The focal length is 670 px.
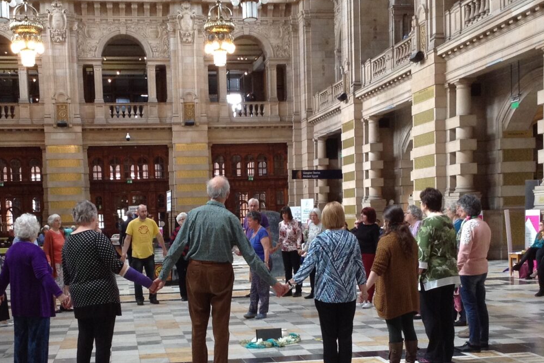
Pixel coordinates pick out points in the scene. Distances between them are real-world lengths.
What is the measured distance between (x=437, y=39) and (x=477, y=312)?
10654mm

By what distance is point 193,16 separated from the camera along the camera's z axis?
26828mm

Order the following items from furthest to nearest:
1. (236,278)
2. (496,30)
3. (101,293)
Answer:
(236,278)
(496,30)
(101,293)

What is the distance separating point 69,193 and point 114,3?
7814 mm

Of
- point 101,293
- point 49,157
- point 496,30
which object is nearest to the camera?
point 101,293

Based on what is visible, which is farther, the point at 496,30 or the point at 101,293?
the point at 496,30

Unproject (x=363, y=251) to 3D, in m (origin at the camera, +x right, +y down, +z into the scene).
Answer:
(1.26, 0.96, 9.26)

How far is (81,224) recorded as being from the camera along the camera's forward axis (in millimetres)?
5690

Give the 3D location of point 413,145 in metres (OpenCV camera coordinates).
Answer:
(3.67, -0.92, 17.59)

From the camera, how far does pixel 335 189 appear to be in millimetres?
27091

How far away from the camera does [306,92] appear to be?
1076 inches

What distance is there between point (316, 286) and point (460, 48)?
439 inches

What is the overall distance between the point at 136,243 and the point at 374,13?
43.6 ft

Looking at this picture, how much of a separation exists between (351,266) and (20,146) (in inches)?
943

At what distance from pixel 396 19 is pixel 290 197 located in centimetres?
996

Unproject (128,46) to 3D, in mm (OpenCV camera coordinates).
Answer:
(-6579, -6186, 30721)

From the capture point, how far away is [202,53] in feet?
89.3

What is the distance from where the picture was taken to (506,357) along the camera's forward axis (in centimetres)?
668

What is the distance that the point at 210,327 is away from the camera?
29.0ft

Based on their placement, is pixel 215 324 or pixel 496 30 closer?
pixel 215 324

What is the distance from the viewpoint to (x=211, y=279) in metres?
5.51

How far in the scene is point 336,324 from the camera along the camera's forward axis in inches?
221

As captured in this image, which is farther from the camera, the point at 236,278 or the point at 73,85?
the point at 73,85
